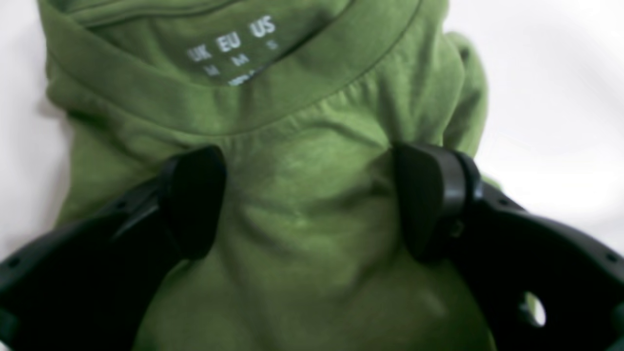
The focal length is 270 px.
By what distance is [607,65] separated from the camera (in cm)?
11.6
